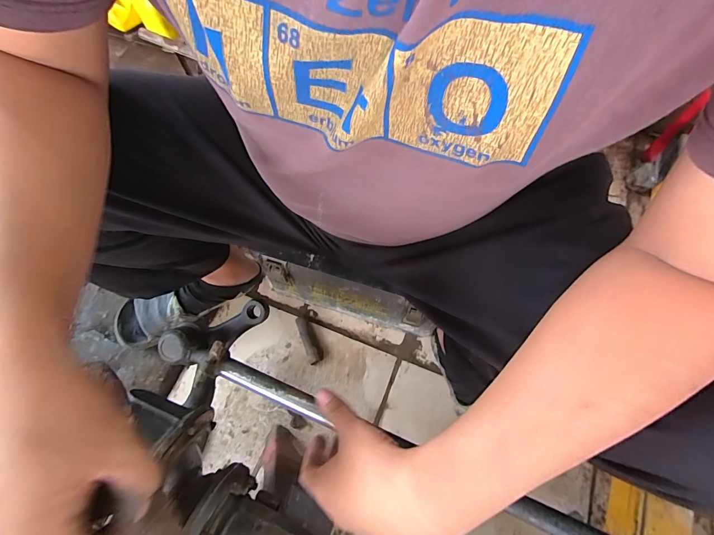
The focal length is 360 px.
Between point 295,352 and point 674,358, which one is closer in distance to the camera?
point 674,358

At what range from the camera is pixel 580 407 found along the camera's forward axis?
21.5 cm

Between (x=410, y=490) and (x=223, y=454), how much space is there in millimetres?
546

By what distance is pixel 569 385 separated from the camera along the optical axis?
0.219 meters

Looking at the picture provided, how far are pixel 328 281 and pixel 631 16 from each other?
52.8cm

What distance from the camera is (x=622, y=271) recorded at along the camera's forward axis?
0.246m

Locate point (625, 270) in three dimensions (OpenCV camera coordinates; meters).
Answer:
(0.181, 0.002, 0.244)

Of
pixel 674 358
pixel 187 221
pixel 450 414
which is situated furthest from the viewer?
pixel 450 414

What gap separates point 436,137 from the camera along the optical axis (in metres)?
0.224

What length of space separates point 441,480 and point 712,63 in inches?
9.79

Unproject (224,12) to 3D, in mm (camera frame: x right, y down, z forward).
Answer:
(-67, -130, 185)

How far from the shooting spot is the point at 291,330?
0.768 m

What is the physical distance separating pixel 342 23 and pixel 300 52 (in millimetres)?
29

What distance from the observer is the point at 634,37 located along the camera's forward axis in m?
0.137

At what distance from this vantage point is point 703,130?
0.589 feet

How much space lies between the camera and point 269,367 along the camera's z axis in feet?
2.403

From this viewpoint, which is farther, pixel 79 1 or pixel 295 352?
pixel 295 352

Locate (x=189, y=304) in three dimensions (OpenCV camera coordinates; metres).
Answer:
(-0.322, 0.071, 0.695)

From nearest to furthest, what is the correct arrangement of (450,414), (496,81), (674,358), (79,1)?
1. (496,81)
2. (674,358)
3. (79,1)
4. (450,414)

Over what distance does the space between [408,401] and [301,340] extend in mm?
247

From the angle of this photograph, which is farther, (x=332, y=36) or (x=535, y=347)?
(x=535, y=347)

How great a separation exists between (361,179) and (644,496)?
0.587 metres

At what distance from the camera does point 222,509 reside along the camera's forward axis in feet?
1.183
